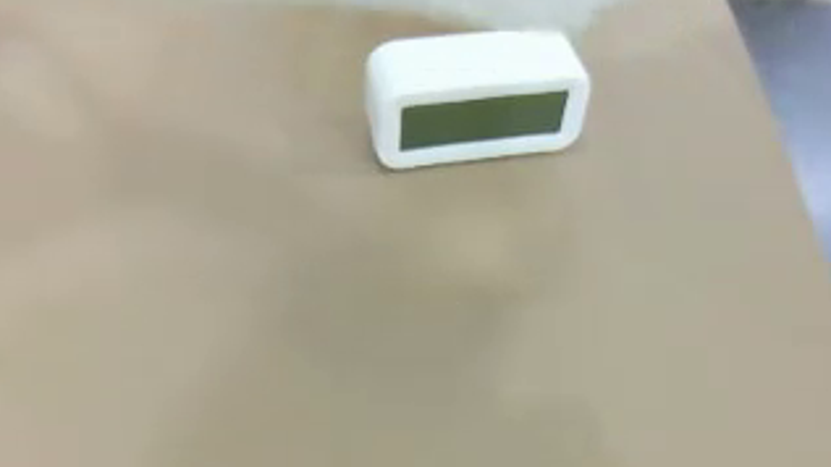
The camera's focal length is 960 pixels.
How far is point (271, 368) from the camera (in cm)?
53.9
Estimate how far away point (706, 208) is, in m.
0.614
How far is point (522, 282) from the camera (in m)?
0.576
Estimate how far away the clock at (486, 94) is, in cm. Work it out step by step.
Physical size ~ 14.0 cm
Edges: (367, 108), (589, 82)
Apparent size = sqrt((589 - 367)**2 + (108 - 82)**2) = 224 px
Distance = focal length * physical size / apparent size = 960 * 14.0 / 224 = 60.0 cm
